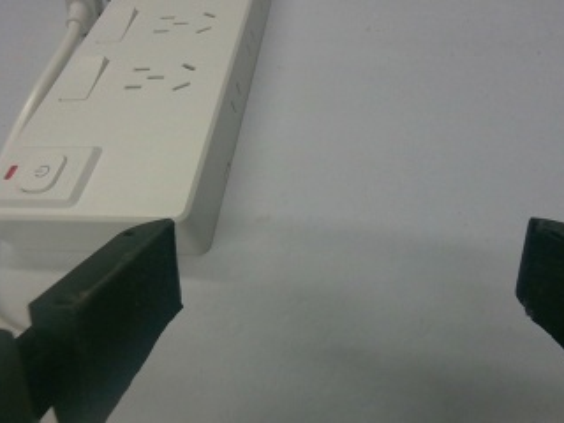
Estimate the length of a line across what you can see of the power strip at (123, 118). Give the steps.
Real size: about 9.0 cm
Opposite edges: (45, 99), (233, 146)
Size in pixels = sqrt((233 - 45)^2 + (146 - 99)^2) = 194 px
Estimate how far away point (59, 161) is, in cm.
14.8
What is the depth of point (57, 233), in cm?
14.6
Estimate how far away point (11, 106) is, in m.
0.215
